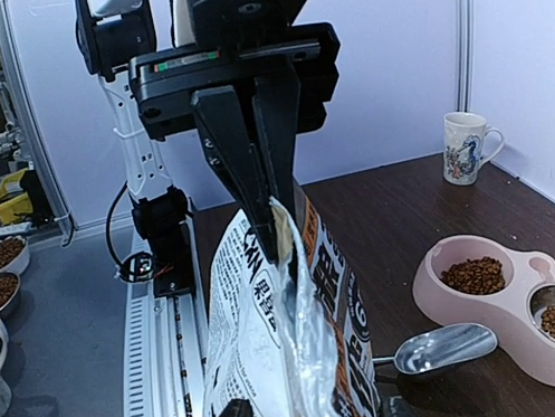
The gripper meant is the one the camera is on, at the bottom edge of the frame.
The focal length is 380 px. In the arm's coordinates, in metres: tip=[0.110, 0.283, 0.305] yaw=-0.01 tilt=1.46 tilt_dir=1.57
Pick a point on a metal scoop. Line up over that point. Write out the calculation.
Metal scoop: at (445, 348)
Where the gripper would land: below the image
Gap right in the image ≈ 0.130 m
Gap up in the image ≈ 0.206 m
Image right, in the arm's axes = (cos(yaw), sin(yaw)) = (cos(-0.01), sin(-0.01)) = (1.000, -0.010)
Image up, in the arm's axes = (-sin(yaw), cos(yaw)) = (0.010, 1.000)
Move = gap right × image right + gap up × image up = 0.130 × (1.000, -0.010) + 0.206 × (0.010, 1.000) = (0.132, 0.205) m
Target = tip + move = (0.110, 0.283) + (0.132, 0.205) = (0.242, 0.488) m
Distance to move = √(0.132² + 0.205²) = 0.244 m
Lined up already (within 0.02 m)? 0.244 ≥ 0.02, so no
